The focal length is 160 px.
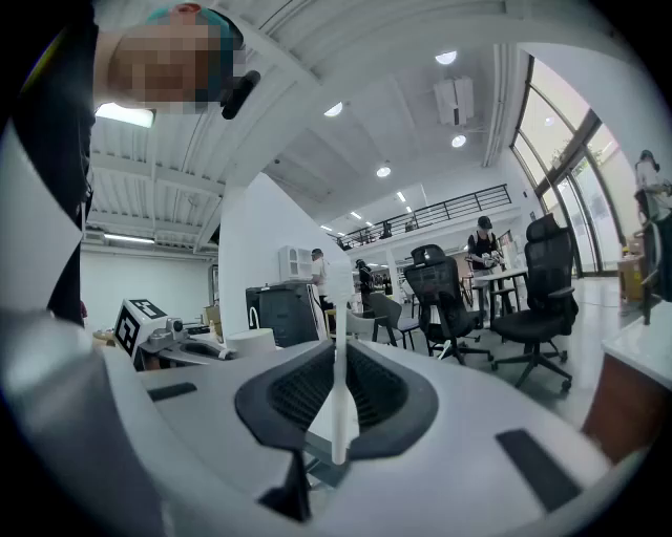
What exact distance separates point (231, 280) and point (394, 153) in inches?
256.44

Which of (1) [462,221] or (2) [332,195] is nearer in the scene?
(1) [462,221]

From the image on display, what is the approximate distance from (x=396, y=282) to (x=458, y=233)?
9.777ft

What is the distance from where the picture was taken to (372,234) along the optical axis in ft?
23.199

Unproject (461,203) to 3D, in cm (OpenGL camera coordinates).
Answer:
(446.0, 223.0, -482.9)

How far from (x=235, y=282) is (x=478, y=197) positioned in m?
7.063

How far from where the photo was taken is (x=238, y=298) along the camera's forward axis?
1538mm

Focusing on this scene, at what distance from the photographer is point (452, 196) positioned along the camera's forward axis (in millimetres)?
5070

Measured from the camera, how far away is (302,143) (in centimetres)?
458.3

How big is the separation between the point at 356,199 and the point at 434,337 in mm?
6676

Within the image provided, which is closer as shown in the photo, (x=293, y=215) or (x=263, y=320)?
(x=263, y=320)

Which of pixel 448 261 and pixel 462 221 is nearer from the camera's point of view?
pixel 448 261

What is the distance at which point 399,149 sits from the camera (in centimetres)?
494.9

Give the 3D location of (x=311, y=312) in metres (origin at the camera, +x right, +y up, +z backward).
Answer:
(-0.336, -0.549, -1.756)

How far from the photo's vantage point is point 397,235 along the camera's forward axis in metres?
6.144

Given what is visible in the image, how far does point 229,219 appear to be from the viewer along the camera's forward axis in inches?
64.31

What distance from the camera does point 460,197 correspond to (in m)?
4.734
